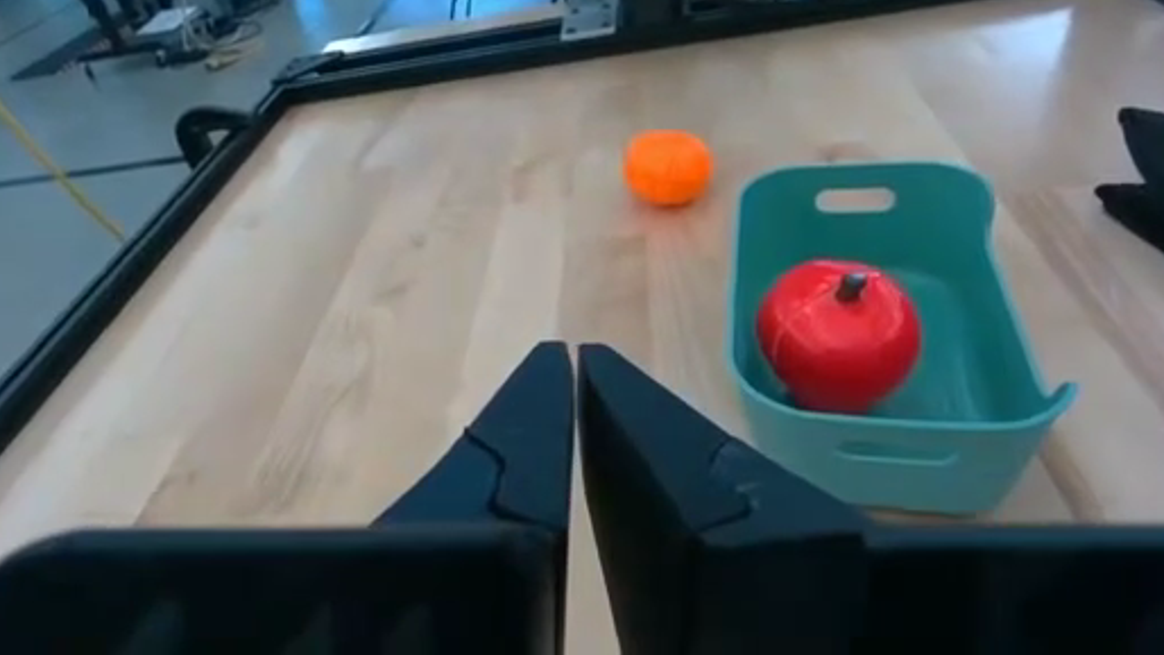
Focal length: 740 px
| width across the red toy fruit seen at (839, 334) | 5.4 cm |
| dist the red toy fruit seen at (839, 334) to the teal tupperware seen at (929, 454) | 4.9 cm |
